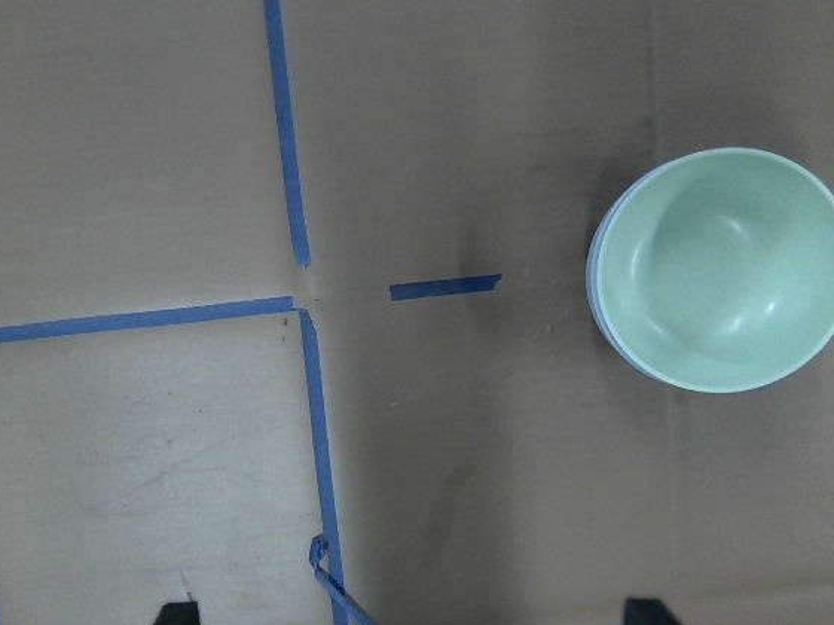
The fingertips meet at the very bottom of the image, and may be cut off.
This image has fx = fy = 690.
To center the green bowl at pixel (x=724, y=268) on the gripper's axis, what sideways and vertical motion is required? right 22.0 centimetres; up 8.6 centimetres
Distance the end effector must still advance to come level with the green bowl at pixel (x=724, y=268)? 29.0 centimetres
